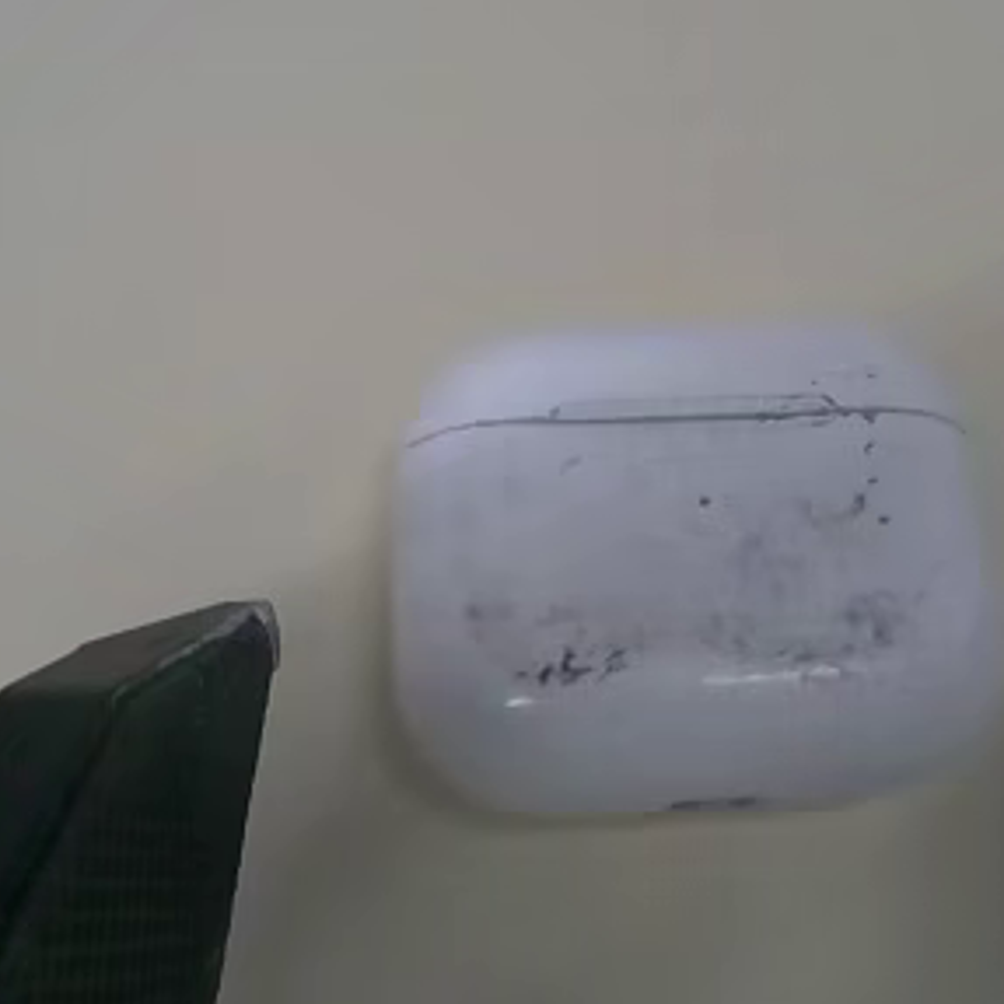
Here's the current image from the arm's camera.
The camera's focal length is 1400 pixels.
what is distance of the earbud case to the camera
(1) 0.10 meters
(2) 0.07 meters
(1) 0.10 meters
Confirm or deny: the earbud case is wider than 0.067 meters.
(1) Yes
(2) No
(2) No
